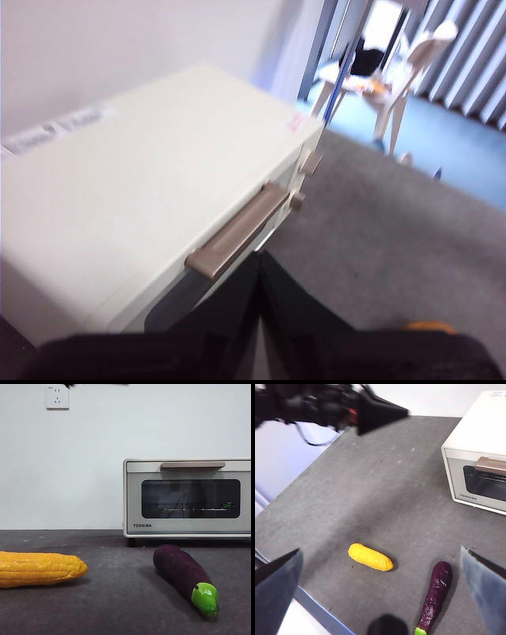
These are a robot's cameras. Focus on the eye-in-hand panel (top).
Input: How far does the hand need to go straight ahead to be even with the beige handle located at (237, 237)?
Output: 6.8in
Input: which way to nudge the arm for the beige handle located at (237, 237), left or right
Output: Left
